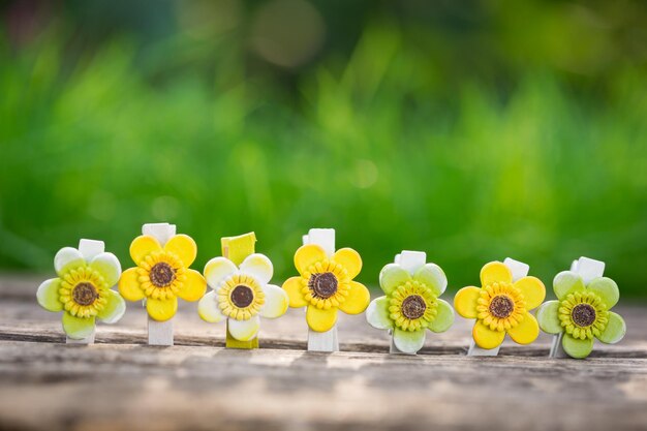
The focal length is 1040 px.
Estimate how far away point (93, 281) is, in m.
0.292
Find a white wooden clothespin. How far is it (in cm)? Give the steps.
Pixel: (330, 250)
Edges: (319, 228), (324, 350)
Size in the image = √((324 - 319)² + (350 - 228)²) = 122 px
True size ≈ 3.5 cm
Depth = focal length · true size / size in the image = 1040 · 3.5 / 122 = 29.8 cm
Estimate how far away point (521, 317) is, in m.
0.297
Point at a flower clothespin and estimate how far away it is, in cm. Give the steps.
Pixel: (326, 286)
Edges: (325, 229), (327, 350)
Size in the image = √((327 - 325)² + (350 - 229)²) = 121 px
True size ≈ 3.5 cm
Depth = focal length · true size / size in the image = 1040 · 3.5 / 121 = 30.1 cm
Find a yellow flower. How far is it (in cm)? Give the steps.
Pixel: (501, 306)
Edges: (454, 302), (537, 306)
Size in the image = √((537 - 454)² + (306 - 302)²) = 83 px
True size ≈ 2.4 cm
Depth = focal length · true size / size in the image = 1040 · 2.4 / 83 = 30.1 cm
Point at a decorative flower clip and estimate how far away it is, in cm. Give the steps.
Pixel: (410, 305)
Edges: (398, 349), (423, 260)
Size in the image = √((423 - 398)² + (349 - 260)²) = 92 px
True size ≈ 2.6 cm
Depth = focal length · true size / size in the image = 1040 · 2.6 / 92 = 29.4 cm
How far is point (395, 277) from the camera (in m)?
0.296
